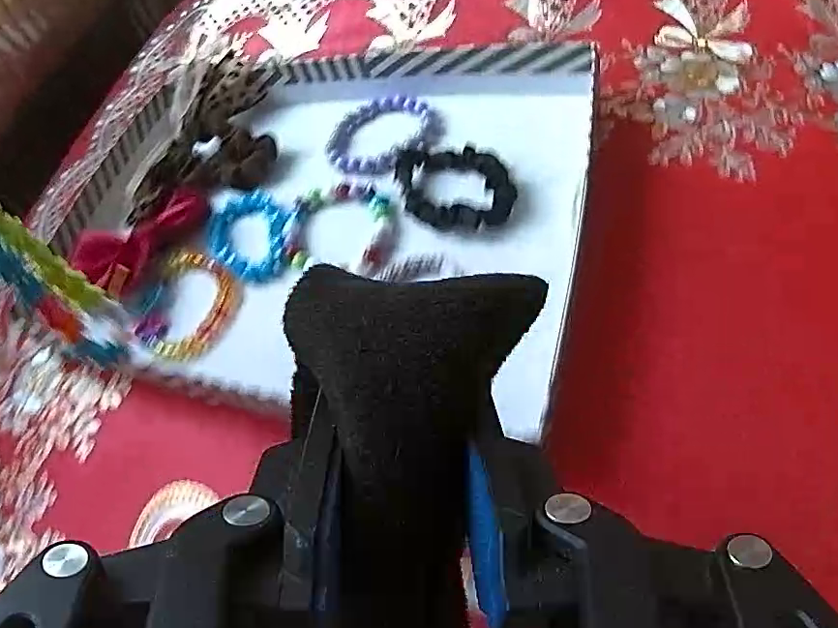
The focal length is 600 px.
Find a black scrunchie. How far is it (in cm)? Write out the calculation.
Location: (415, 163)
Endpoints: (402, 191), (513, 185)
Size in the image = sqrt((513 - 402)**2 + (191 - 185)**2) = 111 px
Actual size ~ 6.0 cm
Distance from the camera = focal length * actual size / size in the image = 600 * 6.0 / 111 = 32.4 cm
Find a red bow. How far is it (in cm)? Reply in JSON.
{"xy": [98, 250], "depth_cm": 35.1}
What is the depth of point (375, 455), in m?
0.094
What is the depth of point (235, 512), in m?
0.077
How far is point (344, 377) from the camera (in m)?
0.104
